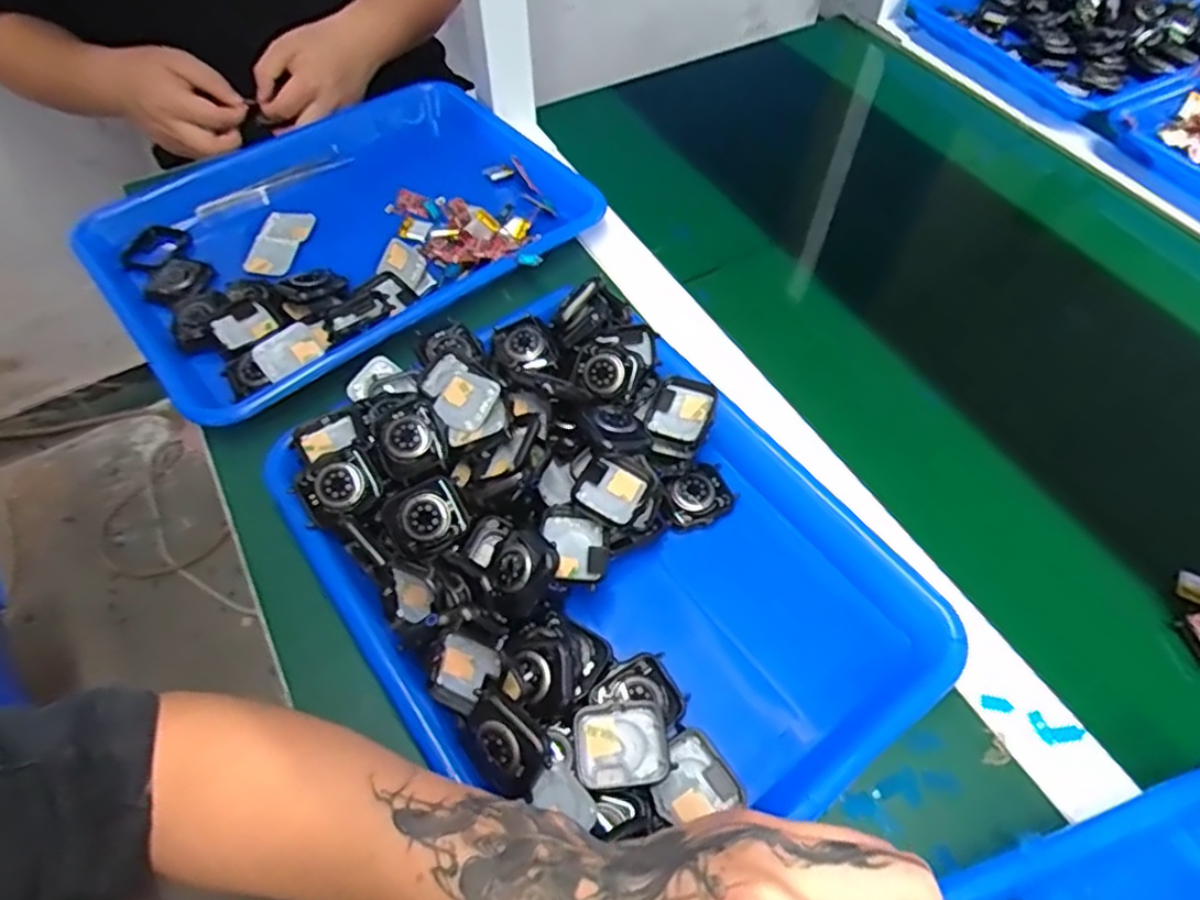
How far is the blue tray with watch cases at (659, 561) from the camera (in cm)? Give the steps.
Endpoints: (372, 379), (832, 804)
Real span ≈ 33.9 cm
Span in pixels = √((832 - 372)² + (804 - 379)²) = 626 px
Focal length ≈ 710 px
Distance from the camera = focal length × real span / span in pixels = 710 × 33.9 / 626 = 38.4 cm
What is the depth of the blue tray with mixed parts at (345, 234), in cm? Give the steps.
Endpoints: (130, 338), (510, 126)
Real span ≈ 34.9 cm
Span in pixels = √((510 - 130)² + (338 - 126)²) = 435 px
Distance from the camera = focal length × real span / span in pixels = 710 × 34.9 / 435 = 57.0 cm
